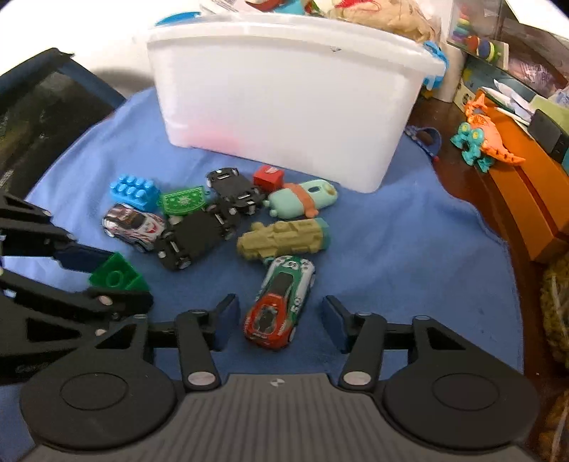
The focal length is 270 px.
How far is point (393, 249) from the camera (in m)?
0.194
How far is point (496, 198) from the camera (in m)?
0.268
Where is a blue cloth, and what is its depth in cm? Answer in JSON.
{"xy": [409, 249], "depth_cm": 19.5}
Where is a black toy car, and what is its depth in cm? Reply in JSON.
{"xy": [232, 186], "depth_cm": 20.7}
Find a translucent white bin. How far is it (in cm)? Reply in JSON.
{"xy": [317, 97], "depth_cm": 17.6}
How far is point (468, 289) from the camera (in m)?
0.176
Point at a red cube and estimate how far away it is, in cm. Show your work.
Pixel: (269, 178)
Endpoints: (253, 173), (282, 184)
Size in pixels = √((282 − 253)² + (184 − 173)²) = 31 px
Physical size ≈ 2.6 cm
Depth = focal length × physical size / size in pixels = 270 × 2.6 / 31 = 22.6 cm
